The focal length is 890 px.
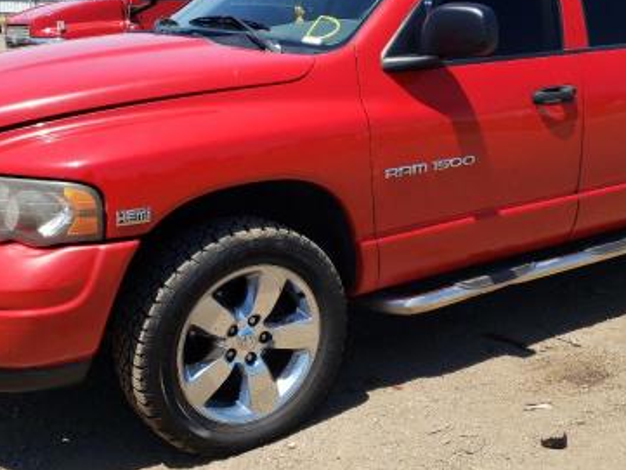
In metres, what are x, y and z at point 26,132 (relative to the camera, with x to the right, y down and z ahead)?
(-0.91, -0.33, 2.86)

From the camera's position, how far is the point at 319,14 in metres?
3.66

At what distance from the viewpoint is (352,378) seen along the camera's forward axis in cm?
393

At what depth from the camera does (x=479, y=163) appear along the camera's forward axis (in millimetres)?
3662

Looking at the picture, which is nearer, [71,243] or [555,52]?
[71,243]

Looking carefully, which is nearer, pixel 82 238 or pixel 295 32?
pixel 82 238

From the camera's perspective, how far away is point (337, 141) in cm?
327

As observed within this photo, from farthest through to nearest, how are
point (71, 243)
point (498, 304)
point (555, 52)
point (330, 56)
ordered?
point (498, 304) → point (555, 52) → point (330, 56) → point (71, 243)

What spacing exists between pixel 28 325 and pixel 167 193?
583mm

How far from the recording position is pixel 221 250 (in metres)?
3.05

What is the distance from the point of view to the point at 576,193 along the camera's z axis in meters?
4.08

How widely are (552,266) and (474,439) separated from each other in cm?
102

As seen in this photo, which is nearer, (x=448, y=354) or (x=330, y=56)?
(x=330, y=56)

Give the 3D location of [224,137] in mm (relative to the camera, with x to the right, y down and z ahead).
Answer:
(-299, -330, 3025)

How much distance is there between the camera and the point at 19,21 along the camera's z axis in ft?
40.8

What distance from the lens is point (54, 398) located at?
3804 millimetres

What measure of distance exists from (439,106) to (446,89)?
0.08m

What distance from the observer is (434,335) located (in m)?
4.41

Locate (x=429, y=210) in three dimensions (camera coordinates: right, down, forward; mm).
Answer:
(470, -99, 3586)

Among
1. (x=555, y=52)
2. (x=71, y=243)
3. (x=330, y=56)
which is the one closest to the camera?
(x=71, y=243)

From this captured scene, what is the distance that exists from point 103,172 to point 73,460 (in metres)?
1.16

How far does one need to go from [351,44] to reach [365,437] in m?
1.50

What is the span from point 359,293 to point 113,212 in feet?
3.85
